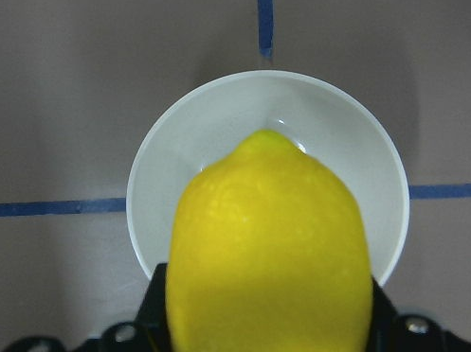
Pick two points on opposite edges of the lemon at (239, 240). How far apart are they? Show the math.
True size ~ 6.1 cm
Endpoints: (172, 240), (365, 240)
Size in the image = 365 - 172 = 193 px
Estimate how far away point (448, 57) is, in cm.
28.7
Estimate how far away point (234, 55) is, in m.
0.29
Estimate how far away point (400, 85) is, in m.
0.29
